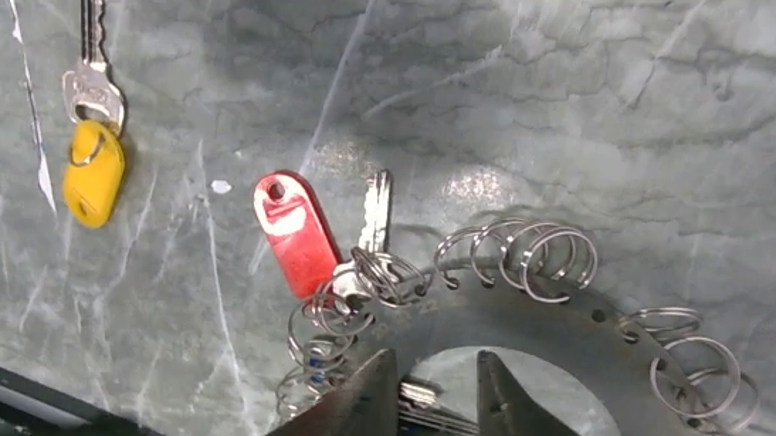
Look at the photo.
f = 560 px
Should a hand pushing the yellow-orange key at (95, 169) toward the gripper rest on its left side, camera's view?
yes
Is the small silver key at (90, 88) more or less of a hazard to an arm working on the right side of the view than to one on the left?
less
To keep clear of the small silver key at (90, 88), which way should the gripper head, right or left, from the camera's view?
right
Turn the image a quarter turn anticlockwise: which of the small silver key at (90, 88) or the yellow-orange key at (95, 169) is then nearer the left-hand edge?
the small silver key
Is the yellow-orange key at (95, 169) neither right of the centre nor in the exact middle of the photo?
yes
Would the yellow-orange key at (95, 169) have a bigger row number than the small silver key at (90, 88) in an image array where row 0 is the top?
yes
